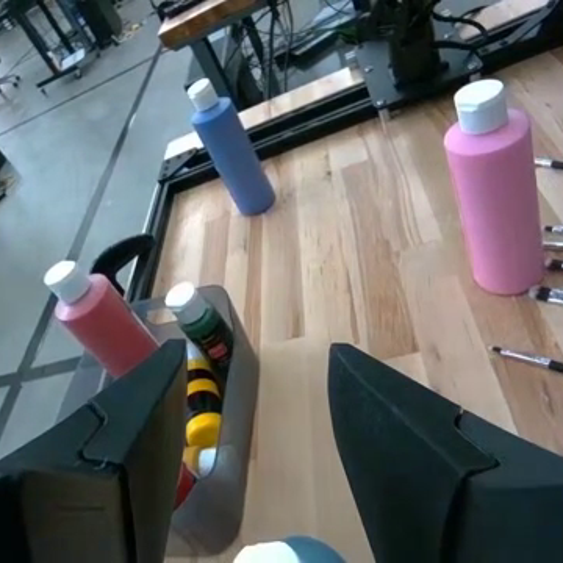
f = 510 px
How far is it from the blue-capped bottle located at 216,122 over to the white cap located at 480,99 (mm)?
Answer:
302
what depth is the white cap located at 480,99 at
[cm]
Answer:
30.0
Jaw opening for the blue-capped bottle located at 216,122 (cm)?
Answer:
4.6
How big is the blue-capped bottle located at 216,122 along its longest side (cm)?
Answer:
16.8
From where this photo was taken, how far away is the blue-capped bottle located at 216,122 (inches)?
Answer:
21.6
